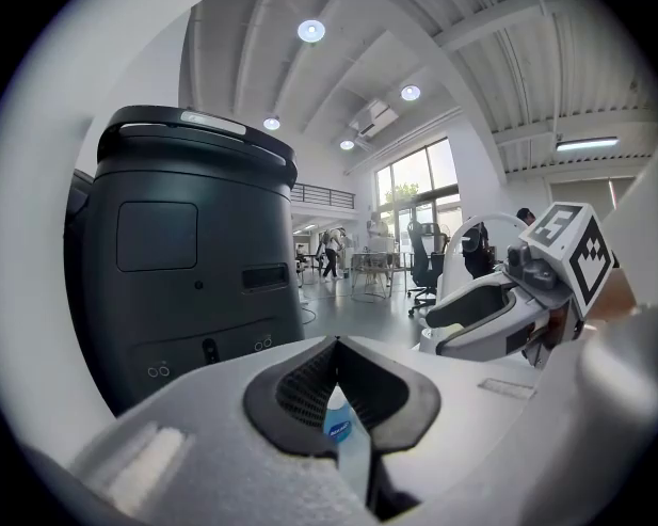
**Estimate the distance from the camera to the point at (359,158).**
Roughly 5.63 meters.

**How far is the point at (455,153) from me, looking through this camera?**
The camera is 3.12 meters from the point at (455,153).

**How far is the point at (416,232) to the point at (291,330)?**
It comes to 2.00 meters.

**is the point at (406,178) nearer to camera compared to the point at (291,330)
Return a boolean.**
False

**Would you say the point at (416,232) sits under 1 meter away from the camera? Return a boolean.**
False

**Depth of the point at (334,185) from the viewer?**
The point at (334,185) sits about 6.03 meters away.

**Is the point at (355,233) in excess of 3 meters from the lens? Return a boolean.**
True

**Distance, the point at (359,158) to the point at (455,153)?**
Just about 3.55 meters.

